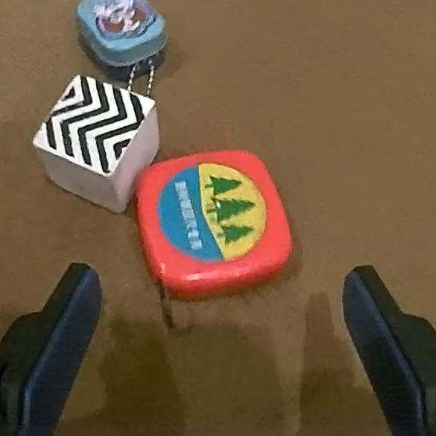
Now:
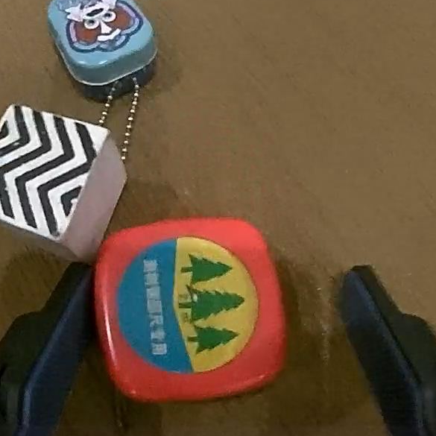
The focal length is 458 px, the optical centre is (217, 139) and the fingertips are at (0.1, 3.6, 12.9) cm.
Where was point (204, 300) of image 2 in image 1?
[225, 206]
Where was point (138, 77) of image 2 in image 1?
[154, 60]
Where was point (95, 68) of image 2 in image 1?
[122, 51]
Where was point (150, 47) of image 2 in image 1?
[162, 37]
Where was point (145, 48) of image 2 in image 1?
[159, 37]
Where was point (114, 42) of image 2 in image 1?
[136, 31]
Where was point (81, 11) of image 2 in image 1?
[106, 10]
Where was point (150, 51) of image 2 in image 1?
[162, 40]
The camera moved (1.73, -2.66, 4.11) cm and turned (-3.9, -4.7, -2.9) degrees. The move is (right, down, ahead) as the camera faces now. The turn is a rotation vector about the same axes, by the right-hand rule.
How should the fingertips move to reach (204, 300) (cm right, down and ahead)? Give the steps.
Same point in image 1: (225, 206)
Lens distortion: small
Corrected for the turn = (225, 206) rotated by (3.9, 4.7, 2.9) degrees = (260, 176)
Disparity in y = 176 − 300 = -124 px
Pixels from centre = 176 − 139 = 37 px
Depth = (focal length × move down − pixels from centre × move ahead) ÷ disparity = (458 × (-2.66) − 37 × 4.11) ÷ (-124) = (-1218.28 − 152.07) ÷ (-124) = -1370.35 ÷ (-124) = 11.1 cm
Right of the camera = (x − centre x) × depth ÷ focal length = (204 − 217) × 11.1 ÷ 458 = -0.3 cm
Down from the camera = (y − centre y) × depth ÷ focal length = (300 − 139) × 11.1 ÷ 458 = 3.9 cm
From the fingertips = (right, down, depth) − fingertips = (-0.3, 3.9, 11.1) − (0.1, 3.6, 12.9) = (-0.4, 0.3, -1.8) cm
If I closed now, would that point be between the fingertips? yes
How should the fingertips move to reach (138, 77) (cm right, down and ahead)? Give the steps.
Same point in image 1: (154, 60)
Lens distortion: small
Corrected for the turn = (154, 60) rotated by (3.9, 4.7, 2.9) degrees = (196, 26)
Disparity in x = 196 − 138 = 58 px
Pixels from centre = 196 − 217 = -21 px
Depth = (focal length × move right − pixels from centre × move ahead) ÷ disparity = (458 × 1.73 − (-21) × 4.11) ÷ 58 = (792.34 − (-86.31)) ÷ 58 = 878.65 ÷ 58 = 15.1 cm
Right of the camera = (x − centre x) × depth ÷ focal length = (138 − 217) × 15.1 ÷ 458 = -2.6 cm
Down from the camera = (y − centre y) × depth ÷ focal length = (77 − 139) × 15.1 ÷ 458 = -2.0 cm
From the fingertips = (right, down, depth) − fingertips = (-2.6, -2.0, 15.1) − (0.1, 3.6, 12.9) = (-2.7, -5.6, 2.2) cm
If I closed now, would that point be between the fingertips? no
